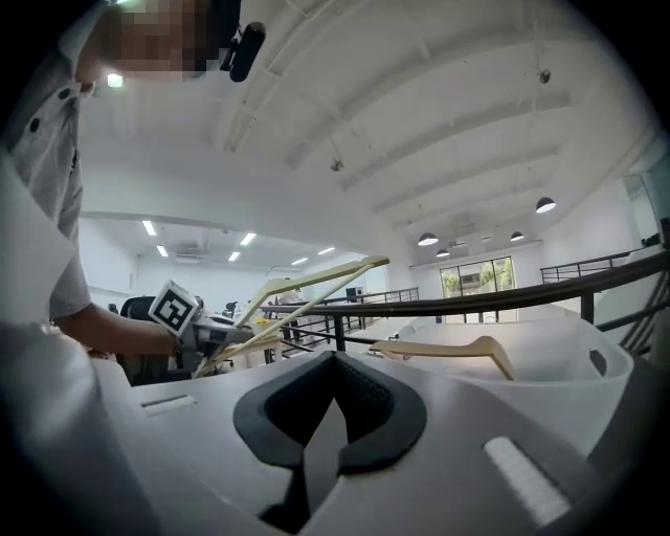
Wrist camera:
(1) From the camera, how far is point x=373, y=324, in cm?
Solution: I'd say 441.9 cm.
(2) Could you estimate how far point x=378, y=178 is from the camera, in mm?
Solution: The depth is 3460 mm.
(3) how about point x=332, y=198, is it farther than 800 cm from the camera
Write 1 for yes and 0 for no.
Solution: 0
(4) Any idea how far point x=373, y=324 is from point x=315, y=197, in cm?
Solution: About 368.7 cm.
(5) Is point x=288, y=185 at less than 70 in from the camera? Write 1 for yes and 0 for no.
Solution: 0
